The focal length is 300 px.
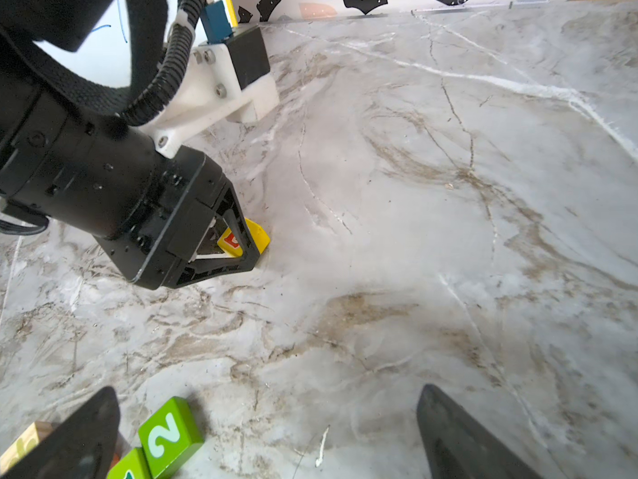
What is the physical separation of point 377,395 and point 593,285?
13.0cm

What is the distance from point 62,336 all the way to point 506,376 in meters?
0.33

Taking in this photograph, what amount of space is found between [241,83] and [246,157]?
134mm

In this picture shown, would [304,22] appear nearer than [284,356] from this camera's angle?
No

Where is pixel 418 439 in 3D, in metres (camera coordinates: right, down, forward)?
(0.049, 0.096, 0.170)

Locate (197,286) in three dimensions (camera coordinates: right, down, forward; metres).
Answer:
(-0.100, 0.035, 0.236)

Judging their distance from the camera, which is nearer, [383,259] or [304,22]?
[383,259]

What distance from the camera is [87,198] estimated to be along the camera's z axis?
0.12 m

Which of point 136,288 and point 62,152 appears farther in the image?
point 136,288

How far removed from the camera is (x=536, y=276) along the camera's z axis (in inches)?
7.89

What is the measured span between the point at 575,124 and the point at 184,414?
0.32m

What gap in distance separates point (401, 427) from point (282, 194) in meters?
0.18

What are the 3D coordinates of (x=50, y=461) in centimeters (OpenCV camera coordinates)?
(-5.9, 4.5, 5.9)

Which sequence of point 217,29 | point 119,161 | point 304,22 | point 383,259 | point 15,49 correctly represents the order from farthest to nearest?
point 304,22
point 383,259
point 217,29
point 119,161
point 15,49

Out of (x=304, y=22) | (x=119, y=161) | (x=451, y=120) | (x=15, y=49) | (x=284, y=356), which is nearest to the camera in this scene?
(x=15, y=49)

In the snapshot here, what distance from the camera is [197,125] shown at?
0.15 m

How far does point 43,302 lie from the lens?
25.7 centimetres

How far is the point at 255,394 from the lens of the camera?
7.54 inches

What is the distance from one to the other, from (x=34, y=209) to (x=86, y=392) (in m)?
0.17

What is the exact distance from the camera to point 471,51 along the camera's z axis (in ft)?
1.00

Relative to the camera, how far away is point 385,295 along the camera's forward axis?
20.8 cm

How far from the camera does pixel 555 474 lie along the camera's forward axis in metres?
0.16

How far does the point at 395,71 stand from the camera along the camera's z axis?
314 mm
